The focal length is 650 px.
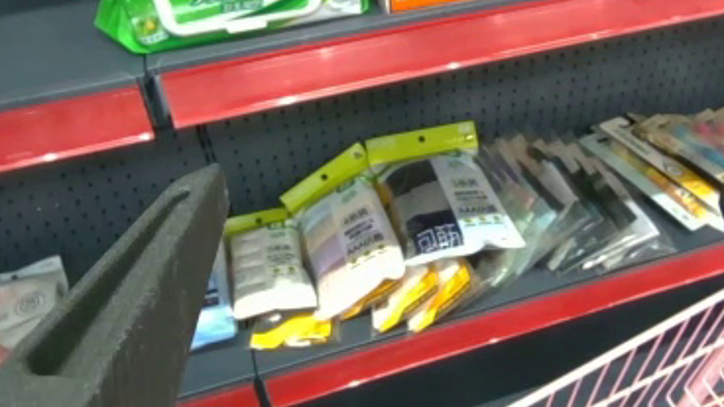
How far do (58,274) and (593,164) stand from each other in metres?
0.738

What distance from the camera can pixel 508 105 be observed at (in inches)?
37.51

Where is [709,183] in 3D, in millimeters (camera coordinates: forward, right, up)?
(886, 486, 28)

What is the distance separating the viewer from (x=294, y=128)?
887 millimetres

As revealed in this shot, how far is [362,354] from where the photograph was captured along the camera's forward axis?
2.534 ft

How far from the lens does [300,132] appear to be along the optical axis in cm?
89.4

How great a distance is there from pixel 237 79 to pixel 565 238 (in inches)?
19.70

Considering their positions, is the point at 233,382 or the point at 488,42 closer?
the point at 488,42

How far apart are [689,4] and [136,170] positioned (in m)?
0.669

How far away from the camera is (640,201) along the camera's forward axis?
2.926 feet

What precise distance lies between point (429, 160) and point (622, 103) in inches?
14.20

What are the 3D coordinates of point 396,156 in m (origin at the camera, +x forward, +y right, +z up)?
(0.901, 0.046, 0.064)

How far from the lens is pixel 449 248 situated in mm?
749

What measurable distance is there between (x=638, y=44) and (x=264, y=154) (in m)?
0.564

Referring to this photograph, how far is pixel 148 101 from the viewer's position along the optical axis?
48.9 centimetres

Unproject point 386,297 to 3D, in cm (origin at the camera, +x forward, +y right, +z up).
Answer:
(78.6, 2.8, -11.3)

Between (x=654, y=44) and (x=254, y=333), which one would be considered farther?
(x=654, y=44)

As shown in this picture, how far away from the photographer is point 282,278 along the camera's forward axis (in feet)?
2.640

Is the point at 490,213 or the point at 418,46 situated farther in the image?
the point at 490,213

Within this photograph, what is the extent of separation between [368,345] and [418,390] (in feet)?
1.009

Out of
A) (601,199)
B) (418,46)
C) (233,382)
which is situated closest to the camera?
(418,46)

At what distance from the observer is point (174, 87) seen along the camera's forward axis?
1.575ft

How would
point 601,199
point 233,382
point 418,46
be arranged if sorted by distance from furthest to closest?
point 601,199 → point 233,382 → point 418,46
